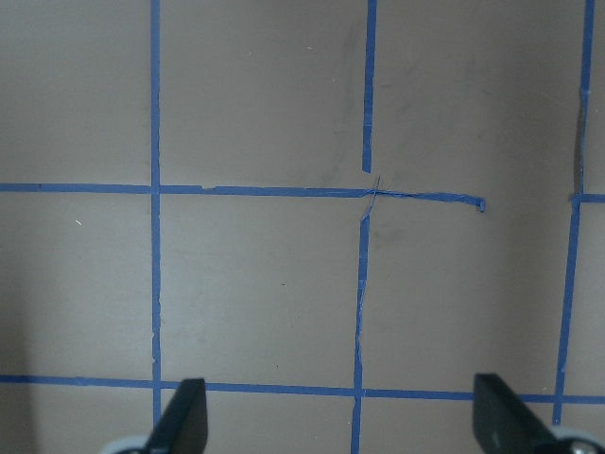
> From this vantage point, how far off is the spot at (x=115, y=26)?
19.4 in.
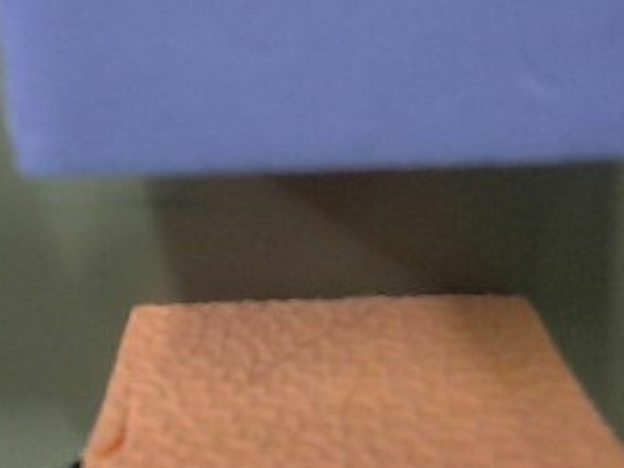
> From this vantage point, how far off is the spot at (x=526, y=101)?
3.1 in.
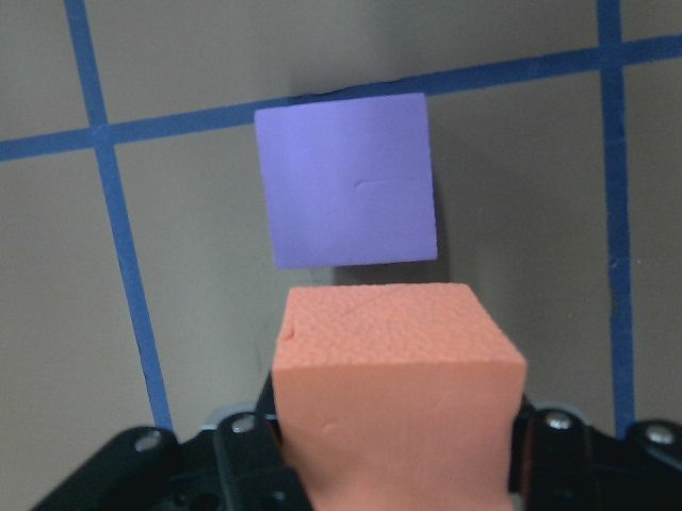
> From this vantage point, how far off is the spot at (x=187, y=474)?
3.7 in.
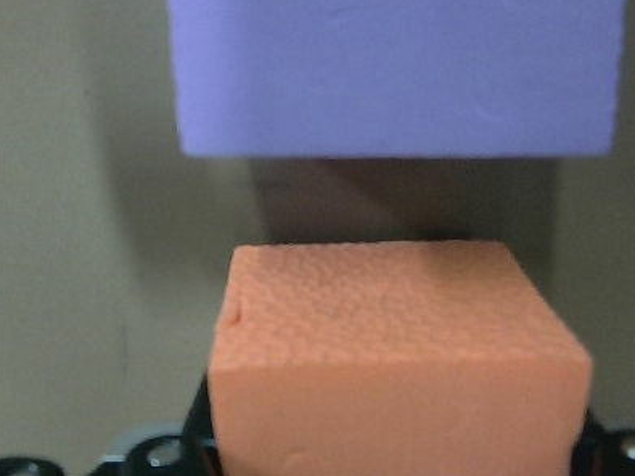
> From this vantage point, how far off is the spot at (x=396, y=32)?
4.0 in.
